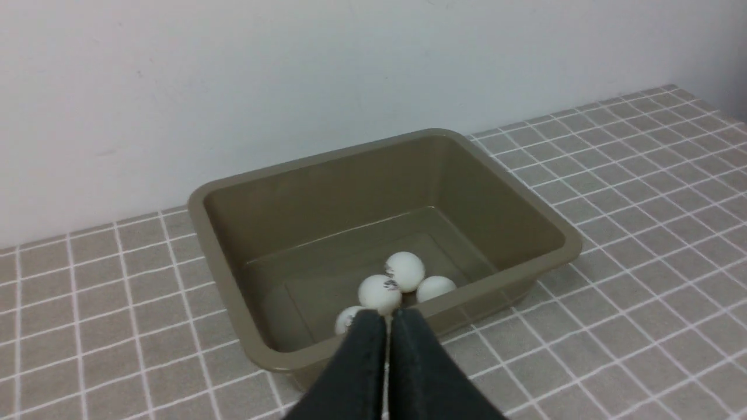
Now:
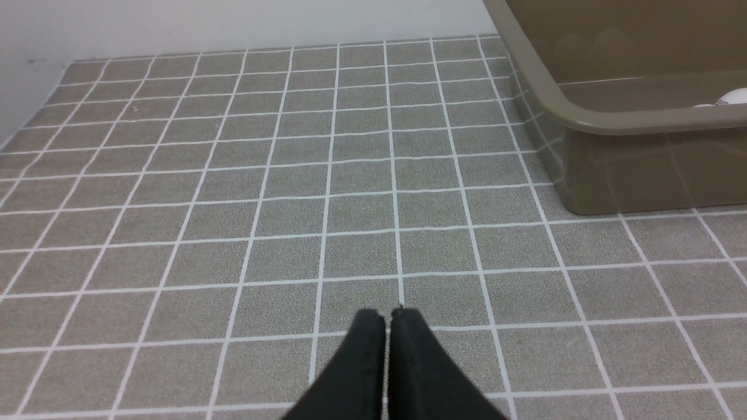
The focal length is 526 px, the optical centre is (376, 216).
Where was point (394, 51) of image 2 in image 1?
[128, 235]
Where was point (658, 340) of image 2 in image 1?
out of view
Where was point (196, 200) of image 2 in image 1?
out of view
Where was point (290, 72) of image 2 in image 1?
[21, 282]
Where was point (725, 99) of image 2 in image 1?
[391, 265]
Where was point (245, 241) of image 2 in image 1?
out of view
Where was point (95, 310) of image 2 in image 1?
out of view
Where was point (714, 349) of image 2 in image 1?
out of view
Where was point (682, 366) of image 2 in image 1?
out of view
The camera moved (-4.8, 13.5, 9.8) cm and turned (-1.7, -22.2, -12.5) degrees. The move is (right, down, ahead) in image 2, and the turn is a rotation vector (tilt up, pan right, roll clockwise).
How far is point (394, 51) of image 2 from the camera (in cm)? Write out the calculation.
In image 1: (128, 235)
Lens distortion: small
With the camera's turn undone = (128, 235) rotated by (1.7, 22.2, 12.5) degrees = (350, 190)
Shift in y = 190 − 51 = 139 px
Pixels from centre = 190 − 216 = -26 px
Depth = (focal length × move down − pixels from centre × move ahead) / shift = (526 × 13.5 − (-26) × 9.8) / 139 = (7101 − (-254.8)) / 139 = 7355.8 / 139 = 52.9 cm
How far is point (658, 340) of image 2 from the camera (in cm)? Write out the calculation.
In image 1: out of view, so can't triangulate
Depth by eye ≈ 27.0 cm
